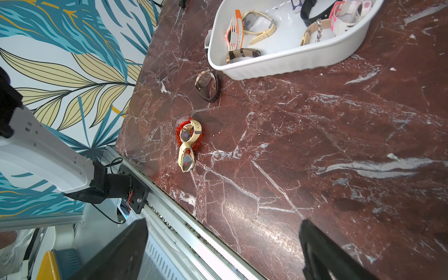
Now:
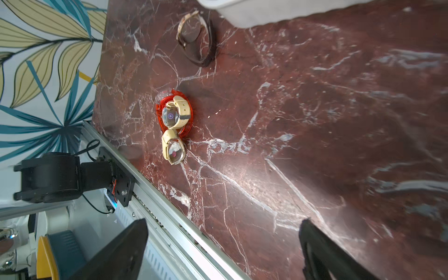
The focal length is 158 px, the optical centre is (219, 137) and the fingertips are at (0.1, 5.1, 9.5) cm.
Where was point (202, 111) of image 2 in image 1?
[209, 132]
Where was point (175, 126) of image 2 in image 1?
[189, 140]
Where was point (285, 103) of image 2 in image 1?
[262, 123]
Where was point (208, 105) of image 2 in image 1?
[213, 127]
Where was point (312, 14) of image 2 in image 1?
[275, 74]
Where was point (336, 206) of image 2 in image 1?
[295, 187]
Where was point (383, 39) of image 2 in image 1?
[312, 88]
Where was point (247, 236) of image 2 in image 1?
[238, 220]
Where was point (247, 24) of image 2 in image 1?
[240, 78]
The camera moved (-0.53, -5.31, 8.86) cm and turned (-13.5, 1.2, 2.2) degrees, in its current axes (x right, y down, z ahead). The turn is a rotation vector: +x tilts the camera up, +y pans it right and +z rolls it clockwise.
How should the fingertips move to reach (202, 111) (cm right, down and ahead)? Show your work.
Match in image 1: (209, 132)
Lens distortion: small, but non-square pixels can throw off triangulation
Estimated depth ≈ 24.9 cm
Right of the camera ≈ -2.8 cm
Down from the camera ≈ -3.8 cm
From the fingertips = (right, down, depth) - fingertips = (-2.8, -3.8, 24.9) - (0.1, 5.1, 9.5) = (-2.9, -8.9, 15.4) cm
Would the fingertips close on that exact spot? no
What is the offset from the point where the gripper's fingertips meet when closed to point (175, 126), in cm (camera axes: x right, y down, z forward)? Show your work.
Match in image 1: (189, 140)
Lens distortion: small
With the camera's turn undone = (189, 140) rotated by (13.5, -1.2, -2.2) degrees = (184, 103)
Parallax in y = 103 - 126 = -23 px
Pixels from centre = 103 - 137 = -34 px
Depth = (focal length · move down - pixels from centre · move ahead) / parallax = (158 · (-5.31) - (-34) · 8.86) / (-23) = (-838.98 - (-301.24)) / (-23) = -537.74 / (-23) = 23.4 cm
Right of the camera ≈ -6.6 cm
Down from the camera ≈ -1.5 cm
From the fingertips = (right, down, depth) - fingertips = (-6.6, -1.5, 23.4) - (0.1, 5.1, 9.5) = (-6.7, -6.6, 13.9) cm
Would the fingertips close on that exact spot? no
